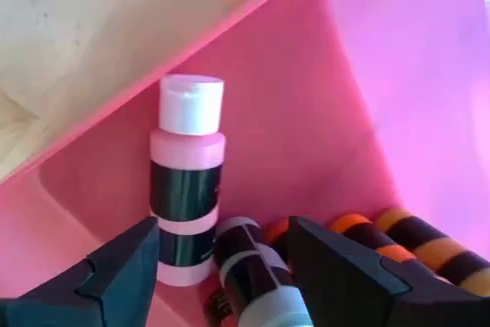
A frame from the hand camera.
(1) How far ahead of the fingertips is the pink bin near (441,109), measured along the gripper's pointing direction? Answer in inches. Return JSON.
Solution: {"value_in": 4.1}
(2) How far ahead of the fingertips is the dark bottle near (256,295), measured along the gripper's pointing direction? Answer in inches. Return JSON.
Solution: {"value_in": 0.7}
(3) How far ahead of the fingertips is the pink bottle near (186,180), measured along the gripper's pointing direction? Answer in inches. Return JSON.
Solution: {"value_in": 1.4}
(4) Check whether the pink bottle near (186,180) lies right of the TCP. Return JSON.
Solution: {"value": false}
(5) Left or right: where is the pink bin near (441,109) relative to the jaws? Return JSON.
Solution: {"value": "right"}
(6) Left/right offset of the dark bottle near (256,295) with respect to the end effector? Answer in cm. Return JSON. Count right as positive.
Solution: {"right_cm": 1.4}
